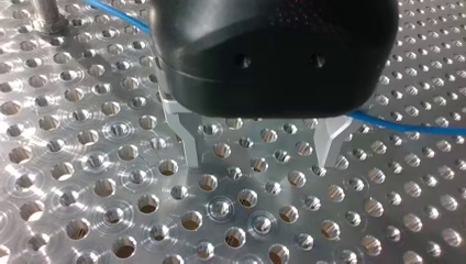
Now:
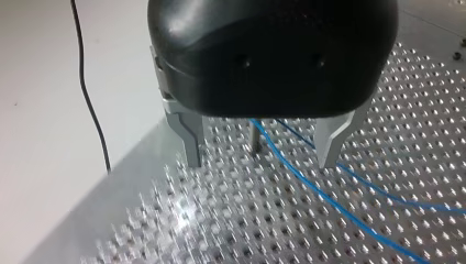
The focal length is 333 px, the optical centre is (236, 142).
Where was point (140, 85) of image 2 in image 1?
out of view
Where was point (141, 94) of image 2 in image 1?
out of view
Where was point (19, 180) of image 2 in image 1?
out of view
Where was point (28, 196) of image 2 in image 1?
out of view
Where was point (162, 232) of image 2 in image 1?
out of view
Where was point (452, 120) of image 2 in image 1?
out of view
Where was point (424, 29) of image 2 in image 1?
out of view
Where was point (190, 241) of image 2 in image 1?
out of view
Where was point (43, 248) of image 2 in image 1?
out of view
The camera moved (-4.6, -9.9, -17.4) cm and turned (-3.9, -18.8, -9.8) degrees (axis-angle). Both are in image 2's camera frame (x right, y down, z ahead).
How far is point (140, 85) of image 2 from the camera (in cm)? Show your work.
In image 1: out of view, so can't triangulate
Depth: about 44.1 cm
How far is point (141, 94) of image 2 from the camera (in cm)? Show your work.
In image 1: out of view, so can't triangulate
Depth: about 43.3 cm
